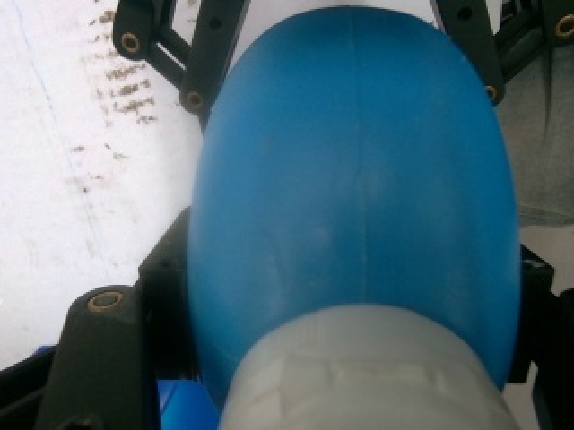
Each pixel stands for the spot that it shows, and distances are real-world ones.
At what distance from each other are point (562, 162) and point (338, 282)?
1.258 feet

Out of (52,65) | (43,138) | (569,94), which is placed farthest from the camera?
(569,94)

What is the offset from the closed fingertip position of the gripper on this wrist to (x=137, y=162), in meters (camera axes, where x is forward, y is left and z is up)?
(0.171, 0.119, 0.046)

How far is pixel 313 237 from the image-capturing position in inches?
2.57

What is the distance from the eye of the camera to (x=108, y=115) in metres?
0.273

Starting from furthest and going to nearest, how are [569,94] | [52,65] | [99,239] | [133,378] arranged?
1. [569,94]
2. [99,239]
3. [52,65]
4. [133,378]

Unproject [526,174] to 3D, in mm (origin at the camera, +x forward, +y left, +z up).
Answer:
(365, -227, 38)

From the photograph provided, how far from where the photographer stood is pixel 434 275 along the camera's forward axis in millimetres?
65

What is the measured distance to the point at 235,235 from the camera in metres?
0.069

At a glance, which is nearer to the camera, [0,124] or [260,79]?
[260,79]

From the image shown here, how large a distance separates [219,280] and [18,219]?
31.7cm

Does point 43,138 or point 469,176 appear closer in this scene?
point 469,176

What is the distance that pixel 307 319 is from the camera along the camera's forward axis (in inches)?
2.42

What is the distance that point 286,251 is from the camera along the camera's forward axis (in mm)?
66

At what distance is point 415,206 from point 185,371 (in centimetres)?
5.7

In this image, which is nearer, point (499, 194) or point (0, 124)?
point (499, 194)

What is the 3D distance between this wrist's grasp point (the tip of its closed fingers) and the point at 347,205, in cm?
4.9

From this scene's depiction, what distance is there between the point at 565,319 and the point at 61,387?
0.263 ft

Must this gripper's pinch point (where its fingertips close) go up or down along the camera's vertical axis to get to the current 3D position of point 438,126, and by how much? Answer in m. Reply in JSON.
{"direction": "up", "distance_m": 0.023}

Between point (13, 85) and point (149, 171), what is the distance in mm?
109

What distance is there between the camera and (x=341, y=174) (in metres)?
0.066

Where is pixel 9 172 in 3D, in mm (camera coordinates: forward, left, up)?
(297, 212, 32)

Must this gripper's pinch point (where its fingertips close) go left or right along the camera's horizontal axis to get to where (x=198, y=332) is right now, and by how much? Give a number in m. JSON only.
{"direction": "left", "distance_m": 0.027}

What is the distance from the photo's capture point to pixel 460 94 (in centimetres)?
7.1

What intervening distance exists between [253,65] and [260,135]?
18mm

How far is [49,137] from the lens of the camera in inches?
11.17

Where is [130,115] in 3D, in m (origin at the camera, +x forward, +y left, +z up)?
(0.272, 0.110, 0.070)
